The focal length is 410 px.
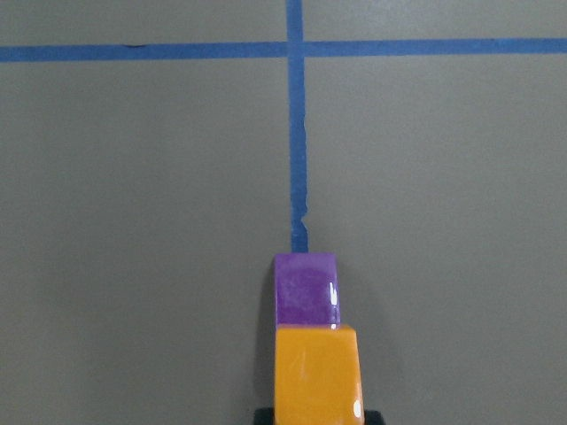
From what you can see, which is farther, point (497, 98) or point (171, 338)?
point (497, 98)

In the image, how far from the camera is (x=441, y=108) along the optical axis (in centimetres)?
24.2

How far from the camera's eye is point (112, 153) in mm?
237

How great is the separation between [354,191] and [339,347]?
0.10 meters

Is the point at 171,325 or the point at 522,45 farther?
the point at 522,45

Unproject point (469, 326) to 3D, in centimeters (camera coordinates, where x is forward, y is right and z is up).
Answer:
(22.5, 10.2, -6.3)

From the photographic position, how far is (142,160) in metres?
0.24

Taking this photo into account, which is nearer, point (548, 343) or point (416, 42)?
point (548, 343)

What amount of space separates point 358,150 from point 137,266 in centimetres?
14.1

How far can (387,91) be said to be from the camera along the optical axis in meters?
0.24

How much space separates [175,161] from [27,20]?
0.13 meters

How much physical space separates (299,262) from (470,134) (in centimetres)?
13.0

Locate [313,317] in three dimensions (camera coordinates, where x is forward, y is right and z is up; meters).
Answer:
(0.191, 0.013, -0.050)

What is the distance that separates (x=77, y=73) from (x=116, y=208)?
0.280 feet

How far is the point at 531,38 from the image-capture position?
248 millimetres

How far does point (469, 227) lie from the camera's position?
0.764ft

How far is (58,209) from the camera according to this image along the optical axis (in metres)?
0.23

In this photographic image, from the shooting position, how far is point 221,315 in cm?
22.5

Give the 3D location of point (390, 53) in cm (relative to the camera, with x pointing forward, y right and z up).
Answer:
(24.6, 6.3, 9.5)

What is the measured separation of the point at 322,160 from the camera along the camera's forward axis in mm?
237

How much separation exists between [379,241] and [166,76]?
0.16 meters
